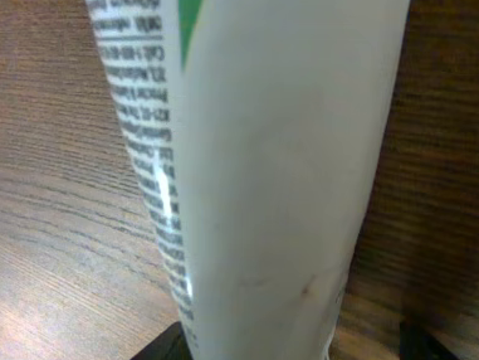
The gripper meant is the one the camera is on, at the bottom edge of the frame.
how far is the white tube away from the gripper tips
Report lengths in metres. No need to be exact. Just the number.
0.07
